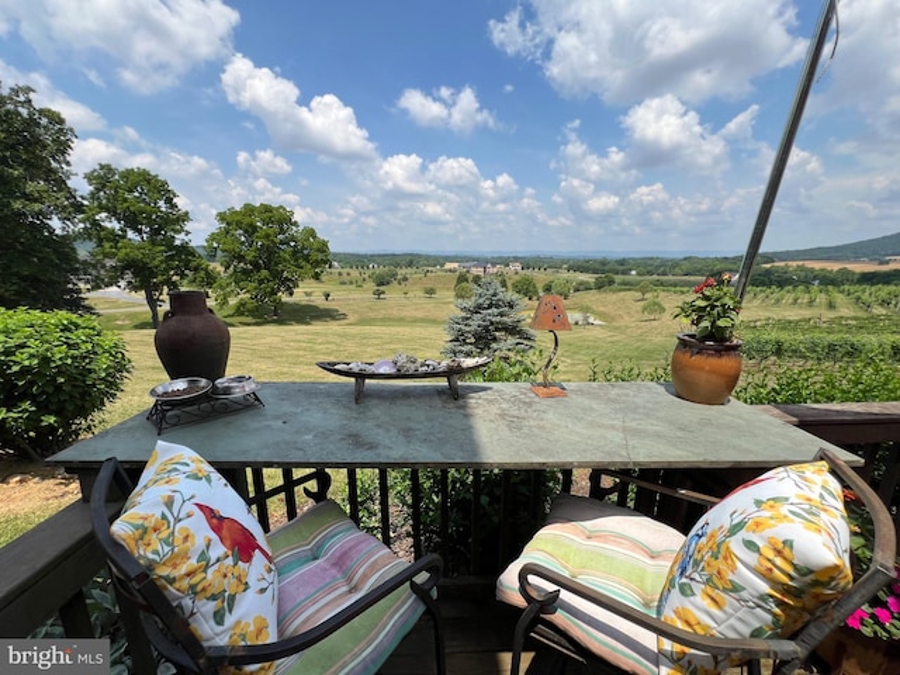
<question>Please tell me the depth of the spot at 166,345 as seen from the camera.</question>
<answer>138.3 cm</answer>
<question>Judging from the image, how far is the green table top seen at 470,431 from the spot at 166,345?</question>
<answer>94.7 cm</answer>
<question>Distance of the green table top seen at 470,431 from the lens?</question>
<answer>121.1 cm</answer>
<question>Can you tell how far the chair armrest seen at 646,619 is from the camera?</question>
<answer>78.6 cm</answer>
